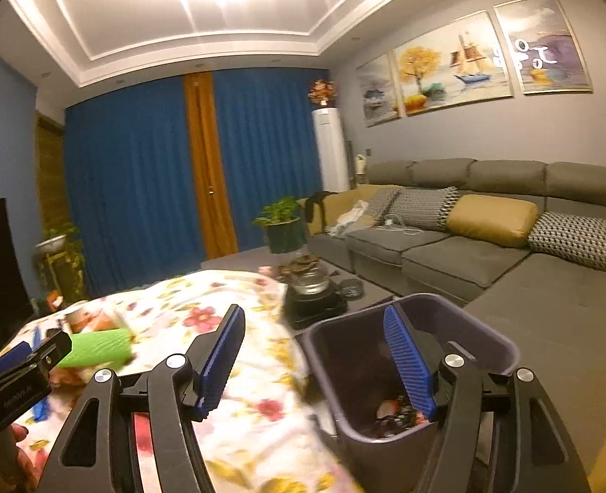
Looking at this photo, what's the depth of the purple bin near (399,439)?
0.17 meters
What distance separates point (309,44) from the purple bin near (399,439)?
3.62 meters
what depth is point (309,44) at
2.59 meters
Find the distance between point (507,290) and the camera.
0.80 meters
What depth does the camera see point (413,239) at?
1.65 meters
